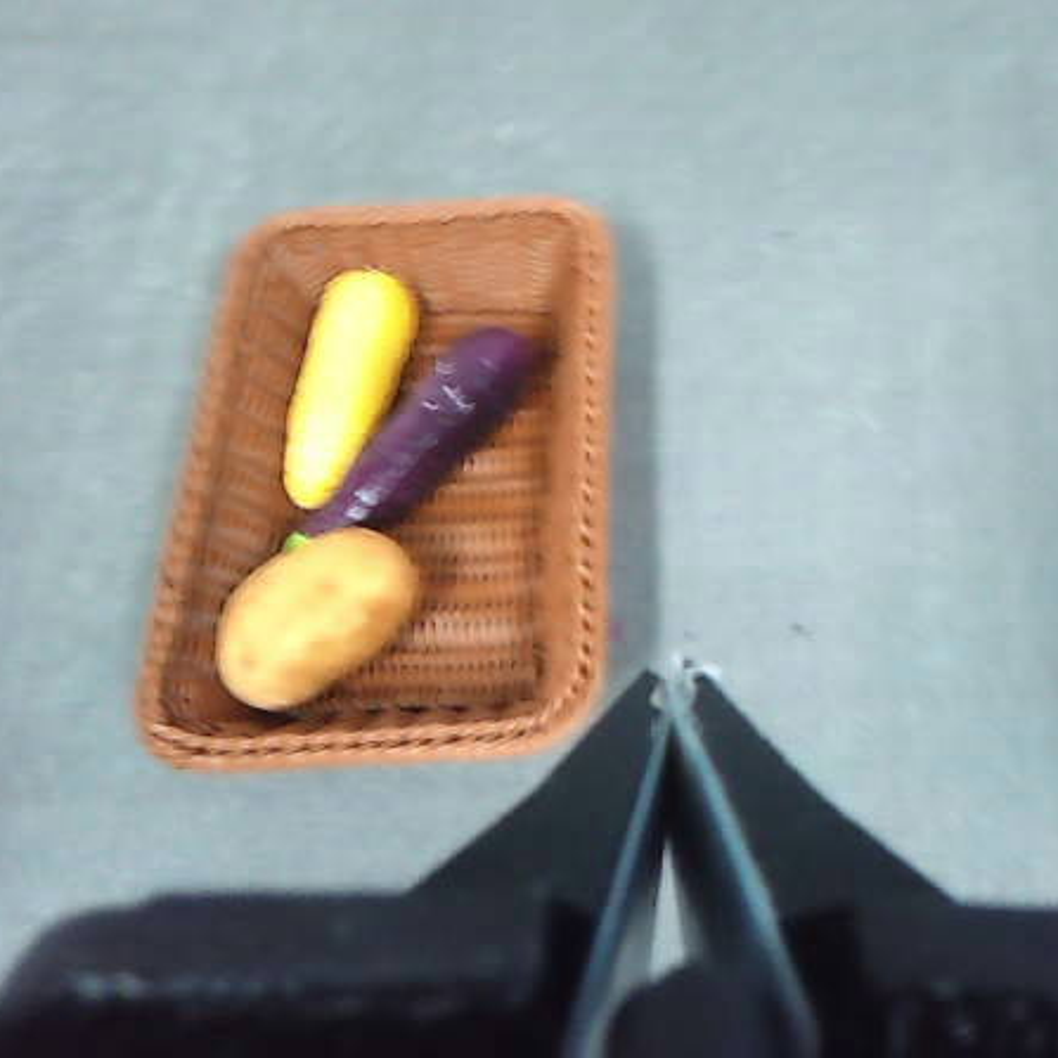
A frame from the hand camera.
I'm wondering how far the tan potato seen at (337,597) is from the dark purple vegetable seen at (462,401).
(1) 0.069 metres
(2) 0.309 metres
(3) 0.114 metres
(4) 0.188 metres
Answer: 3
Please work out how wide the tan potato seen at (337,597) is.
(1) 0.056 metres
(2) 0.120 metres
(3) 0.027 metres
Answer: 1
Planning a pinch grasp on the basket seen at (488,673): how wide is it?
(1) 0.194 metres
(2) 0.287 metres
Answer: 1
